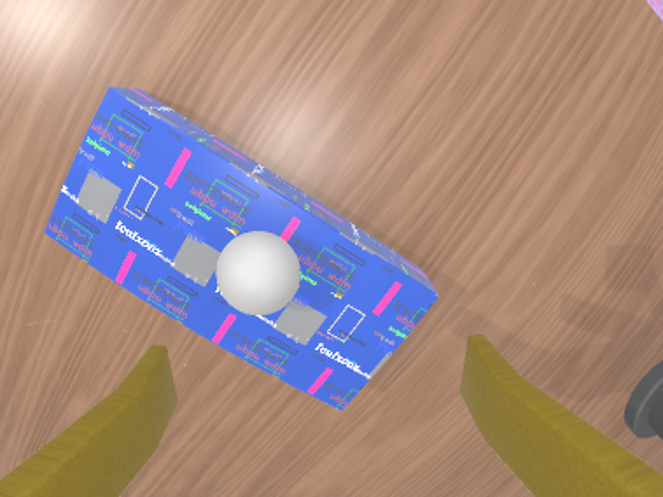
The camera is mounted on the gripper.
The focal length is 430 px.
(1) Of the ball seen at (258,273) and the box seen at (179,226), is the latter farther from the camera? Answer in JSON.
Solution: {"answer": true}
(2) Under 64 centimeters from the camera, the spot at (74,287)? Answer in JSON.
Solution: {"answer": true}
(3) closer to camera: the spot at (126,342) or the spot at (256,9)? Answer in JSON.
Solution: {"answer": "spot at (256,9)"}
(4) Work out how far the spot at (284,487) is from the camera's viewpoint. Use cm. No need to be exact. Answer in JSON.
Solution: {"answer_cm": 33}
(5) Taking 10 centimeters as the threshold, is the spot at (28,168) beyond it from the camera? Answer in JSON.
Solution: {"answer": true}
(6) What is the distance between the ball seen at (258,273) and the box seen at (179,226), measured point to point? Use cm. No need to be exact. Answer in JSON.
Solution: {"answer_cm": 6}
(7) Estimate how far from the lens the spot at (300,147) is. Use cm. No need to be exact. Answer in JSON.
Solution: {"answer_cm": 24}
